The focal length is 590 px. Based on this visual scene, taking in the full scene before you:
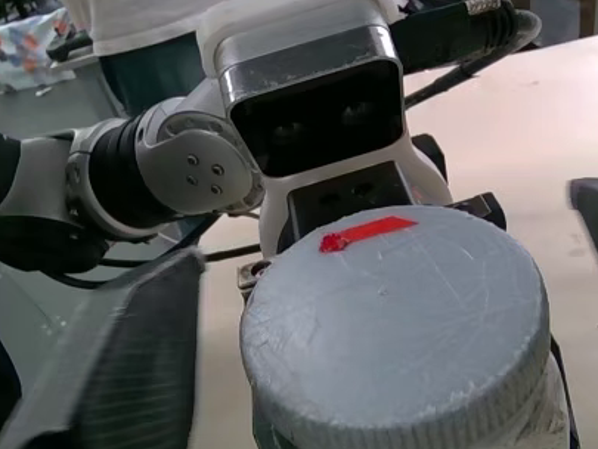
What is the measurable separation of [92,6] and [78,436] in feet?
3.372

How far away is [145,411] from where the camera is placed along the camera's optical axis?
76 millimetres

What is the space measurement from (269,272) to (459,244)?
0.032 m

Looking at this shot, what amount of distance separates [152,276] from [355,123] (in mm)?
76

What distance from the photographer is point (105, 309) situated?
7.7 cm

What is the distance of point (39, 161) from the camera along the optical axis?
1.005 ft

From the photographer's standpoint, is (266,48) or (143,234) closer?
(266,48)

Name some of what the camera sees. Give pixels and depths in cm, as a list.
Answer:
- lid [394, 336]: 8.2 cm

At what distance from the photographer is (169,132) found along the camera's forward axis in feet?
0.855

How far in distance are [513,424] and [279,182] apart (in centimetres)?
9.8

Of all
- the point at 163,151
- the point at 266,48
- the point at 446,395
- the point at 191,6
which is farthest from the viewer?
the point at 191,6

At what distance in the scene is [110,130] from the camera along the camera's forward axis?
304mm

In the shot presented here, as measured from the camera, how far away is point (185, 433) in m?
0.083

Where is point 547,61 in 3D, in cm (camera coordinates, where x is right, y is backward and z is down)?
(25.5, -57.8, -16.8)

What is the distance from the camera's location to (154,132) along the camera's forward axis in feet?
0.881

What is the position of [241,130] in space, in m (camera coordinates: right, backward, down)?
(-0.014, -0.142, -0.023)

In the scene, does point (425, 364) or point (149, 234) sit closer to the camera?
point (425, 364)

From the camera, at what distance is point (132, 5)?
0.956 m
